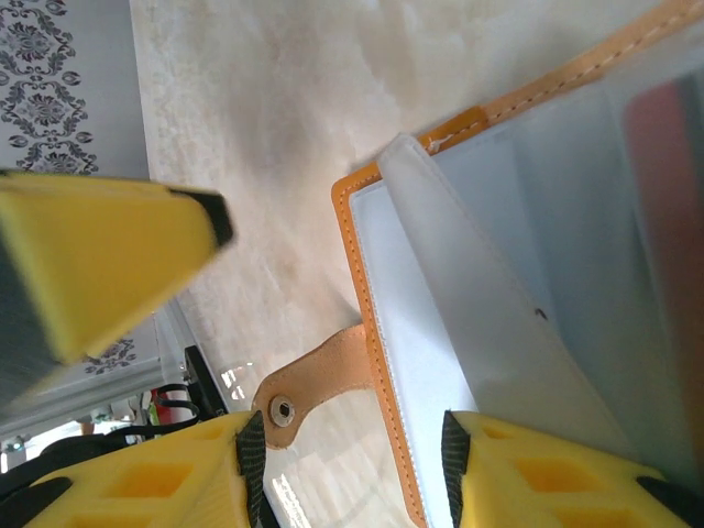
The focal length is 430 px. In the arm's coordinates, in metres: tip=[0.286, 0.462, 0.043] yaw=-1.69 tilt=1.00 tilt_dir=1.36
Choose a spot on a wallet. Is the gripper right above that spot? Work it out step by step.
Wallet: at (524, 239)
Spot straight below the gripper: (435, 395)
Gap right in the image ≈ 0.017 m
Gap up in the image ≈ 0.043 m
Image right, in the arm's axes = (cos(yaw), sin(yaw)) = (cos(-1.69), sin(-1.69)) = (-0.119, -0.993)
Image up, in the arm's axes = (-sin(yaw), cos(yaw)) = (0.993, -0.119)
Move = gap right × image right + gap up × image up = 0.017 × (-0.119, -0.993) + 0.043 × (0.993, -0.119) = (0.041, -0.022) m
Goal = tip + move = (0.286, 0.462) + (0.041, -0.022) = (0.327, 0.440) m
Length of the move = √(0.041² + (-0.022)²) = 0.047 m
Lined up (within 0.02 m)? 0.047 ≥ 0.02, so no
